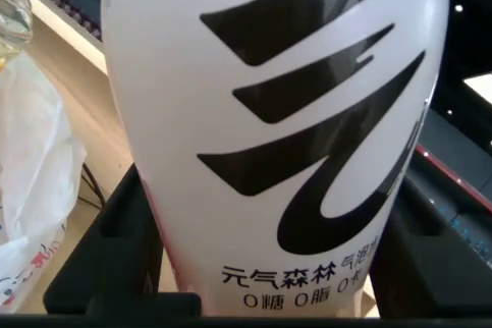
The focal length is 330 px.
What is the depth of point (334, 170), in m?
0.061
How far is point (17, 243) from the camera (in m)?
0.224
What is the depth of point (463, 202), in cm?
179.8
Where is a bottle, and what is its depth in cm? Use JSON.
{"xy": [273, 61], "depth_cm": 5.0}
